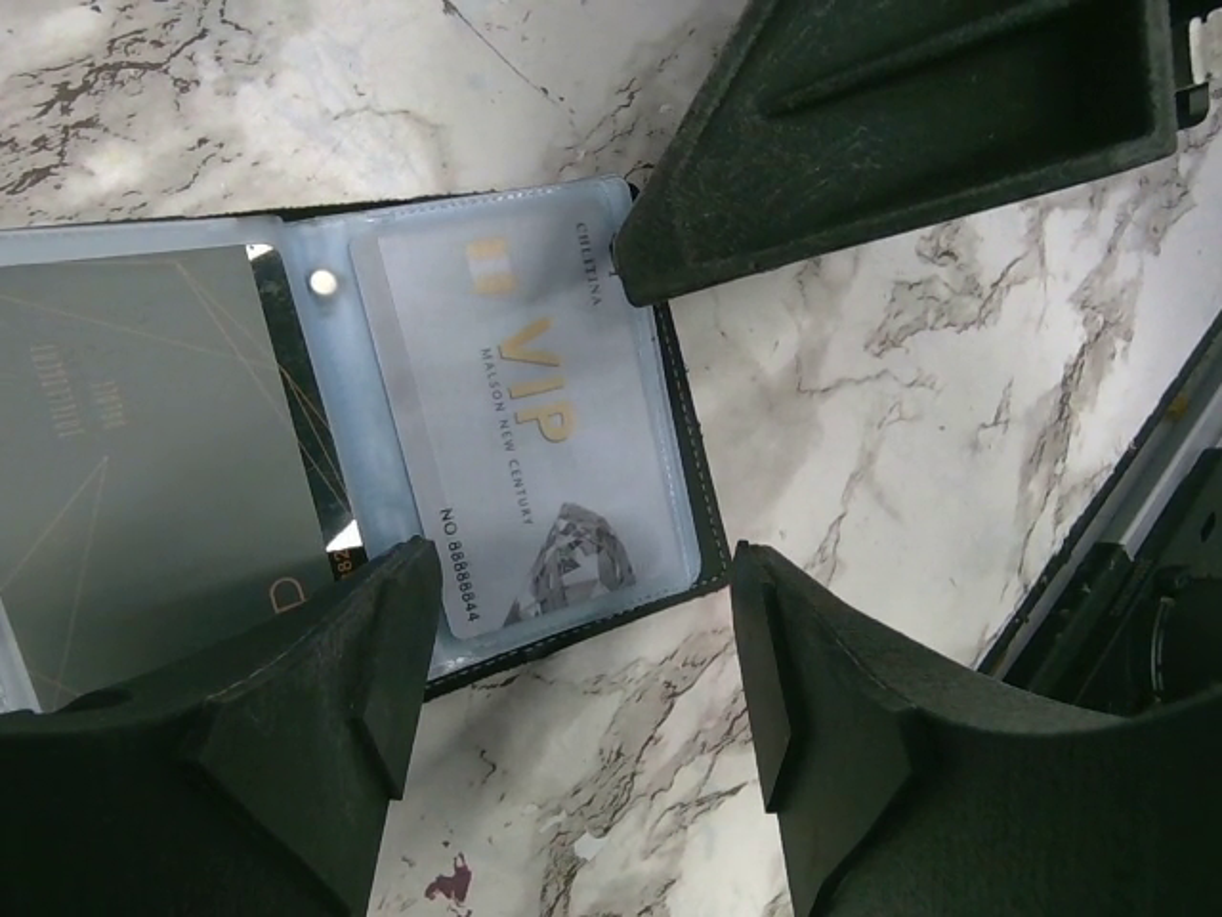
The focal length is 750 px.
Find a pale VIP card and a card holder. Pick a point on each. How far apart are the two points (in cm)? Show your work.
Pale VIP card: pixel (506, 342), depth ~ 16.1 cm
Card holder: pixel (358, 381), depth ~ 14.8 cm
Difference across the image ~ 2.9 cm
Depth difference = 16.1 - 14.8 = 1.3 cm
Total distance = sqrt(difference across the image**2 + depth difference**2) = sqrt(2.9**2 + 1.3**2) = 3.2 cm
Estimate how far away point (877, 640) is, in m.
0.09
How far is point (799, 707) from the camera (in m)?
0.10
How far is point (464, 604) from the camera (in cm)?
15.6
